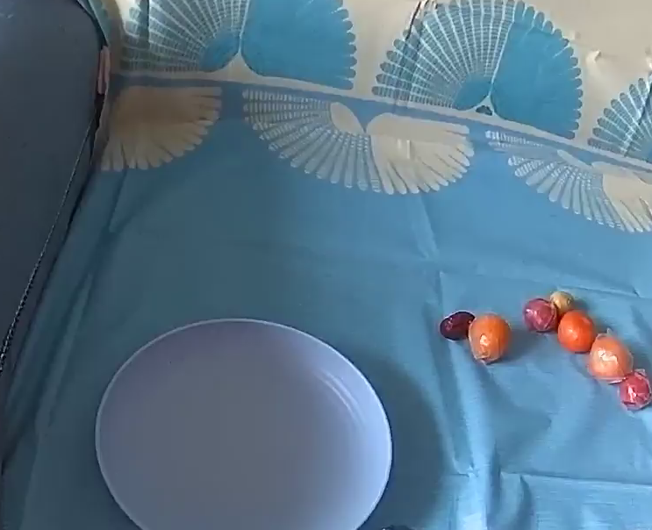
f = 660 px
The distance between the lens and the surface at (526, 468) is 45.6 cm.
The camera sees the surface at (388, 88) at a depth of 75.3 cm.
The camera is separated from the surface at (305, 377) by 47.0 cm.
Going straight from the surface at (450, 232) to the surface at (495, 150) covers 18.0 cm.
